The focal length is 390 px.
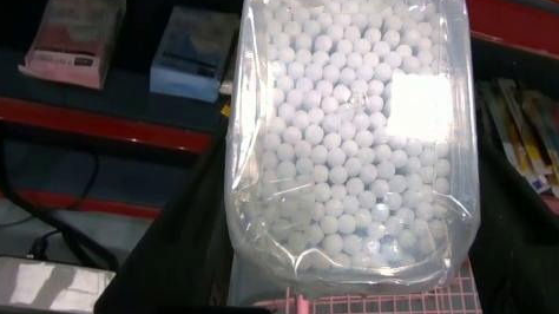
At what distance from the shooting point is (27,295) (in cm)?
80.2

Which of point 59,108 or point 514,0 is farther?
point 59,108

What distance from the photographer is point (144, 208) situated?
3.297 ft

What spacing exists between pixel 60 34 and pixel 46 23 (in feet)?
0.11

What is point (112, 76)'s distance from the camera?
0.72 metres

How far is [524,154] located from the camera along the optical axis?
0.76m

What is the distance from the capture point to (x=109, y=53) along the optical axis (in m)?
0.70

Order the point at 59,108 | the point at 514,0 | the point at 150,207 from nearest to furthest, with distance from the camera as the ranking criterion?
the point at 514,0 < the point at 59,108 < the point at 150,207

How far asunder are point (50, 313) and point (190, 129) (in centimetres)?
45.6

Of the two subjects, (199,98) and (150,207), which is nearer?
(199,98)

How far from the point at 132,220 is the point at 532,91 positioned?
1047 mm

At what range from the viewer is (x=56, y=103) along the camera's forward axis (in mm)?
682

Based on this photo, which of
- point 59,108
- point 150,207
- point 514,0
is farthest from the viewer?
point 150,207

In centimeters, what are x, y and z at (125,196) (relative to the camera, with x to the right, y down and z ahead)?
(-38.1, 9.9, 100.0)

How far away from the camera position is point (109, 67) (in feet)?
2.34

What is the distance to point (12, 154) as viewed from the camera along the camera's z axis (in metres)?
0.99

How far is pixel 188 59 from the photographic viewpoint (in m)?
0.71

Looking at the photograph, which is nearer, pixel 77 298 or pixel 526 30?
pixel 526 30

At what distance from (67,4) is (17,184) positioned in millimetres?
498

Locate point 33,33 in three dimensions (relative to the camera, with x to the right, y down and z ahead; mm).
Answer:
(-439, -222, 718)

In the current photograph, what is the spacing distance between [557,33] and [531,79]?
56.5 centimetres

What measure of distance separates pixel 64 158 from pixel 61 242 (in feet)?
0.70

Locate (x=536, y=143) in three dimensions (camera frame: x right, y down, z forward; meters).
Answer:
(0.546, -0.028, 0.769)
